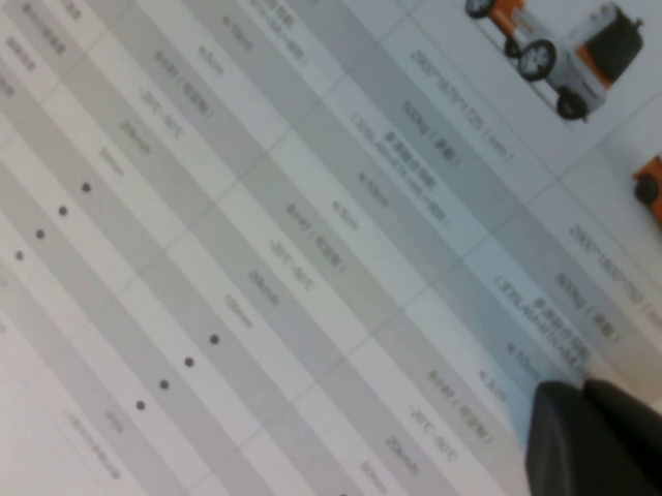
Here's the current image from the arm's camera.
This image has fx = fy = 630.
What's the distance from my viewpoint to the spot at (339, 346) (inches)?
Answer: 5.3 in
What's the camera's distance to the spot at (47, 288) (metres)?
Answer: 0.149 m
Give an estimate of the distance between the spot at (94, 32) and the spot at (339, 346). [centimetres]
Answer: 9.0 cm
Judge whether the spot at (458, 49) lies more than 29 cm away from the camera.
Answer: no
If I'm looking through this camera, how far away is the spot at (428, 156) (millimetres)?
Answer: 129 mm
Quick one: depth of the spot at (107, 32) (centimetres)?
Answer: 14.2 cm
